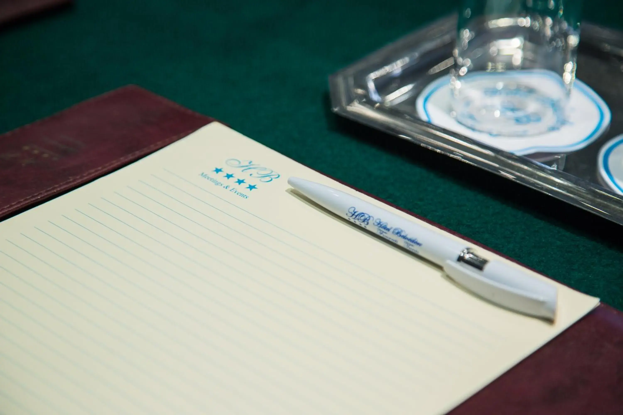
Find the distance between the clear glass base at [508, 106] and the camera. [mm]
About 511 mm.
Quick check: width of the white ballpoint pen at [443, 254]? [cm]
Looks like 1.1 cm.
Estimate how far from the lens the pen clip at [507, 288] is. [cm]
Looks like 36.8 cm.
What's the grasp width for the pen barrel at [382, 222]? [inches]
Something like 0.4 in.
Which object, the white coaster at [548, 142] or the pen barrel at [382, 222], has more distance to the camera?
The white coaster, by depth.
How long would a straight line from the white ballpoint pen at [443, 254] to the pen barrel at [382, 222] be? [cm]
~3.1 cm
